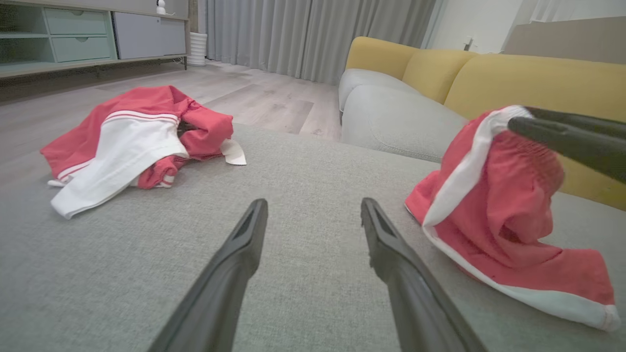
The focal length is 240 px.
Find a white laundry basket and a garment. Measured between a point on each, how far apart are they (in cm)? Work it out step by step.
White laundry basket: pixel (198, 38), depth ≈ 270.4 cm
Garment: pixel (479, 203), depth ≈ 19.0 cm
Gap in the image plane ≈ 226.6 cm
Depth gap = 270.4 - 19.0 = 251.4 cm
Straight-line distance = √(gap in the image plane² + depth gap²) = √(226.6² + 251.4²) = 338.5 cm
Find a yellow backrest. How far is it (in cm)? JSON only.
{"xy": [570, 86], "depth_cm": 70.4}
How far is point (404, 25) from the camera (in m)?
3.132
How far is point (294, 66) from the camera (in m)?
3.478
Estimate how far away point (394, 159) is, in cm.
43.0
